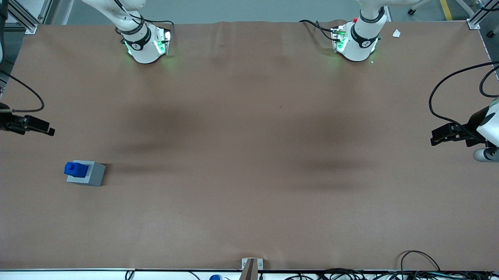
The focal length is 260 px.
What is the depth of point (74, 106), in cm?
121.7
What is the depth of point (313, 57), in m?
1.285
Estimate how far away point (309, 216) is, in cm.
101.9
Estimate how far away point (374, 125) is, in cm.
115.1
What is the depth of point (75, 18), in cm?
250.0
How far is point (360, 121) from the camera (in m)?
1.159
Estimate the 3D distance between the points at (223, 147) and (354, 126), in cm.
59.6
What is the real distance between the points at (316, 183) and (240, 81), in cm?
59.0
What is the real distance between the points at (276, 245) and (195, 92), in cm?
77.4
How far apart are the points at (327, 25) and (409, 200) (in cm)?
91.6
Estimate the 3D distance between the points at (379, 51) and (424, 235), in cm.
86.2
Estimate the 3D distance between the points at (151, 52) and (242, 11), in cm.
151.0
